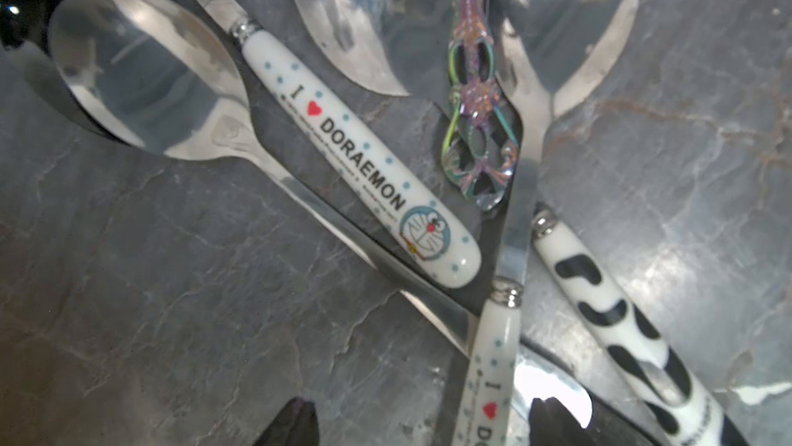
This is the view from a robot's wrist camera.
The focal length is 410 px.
Aligning the fingers with the spoon seen at (480, 422), as seen in the wrist camera, takes a vertical move of 0.4 inches down.
Aligning the fingers with the cow-patterned handle seen at (643, 357), as seen in the wrist camera, takes a vertical move of 0.1 inches up.
Depth-wise, along the approach, the spoon seen at (480, 422) lies in front of the fingers by 0.2 inches.
The lateral shift required before the jaws line up with the cow-patterned handle seen at (643, 357) is 2.3 inches to the right.
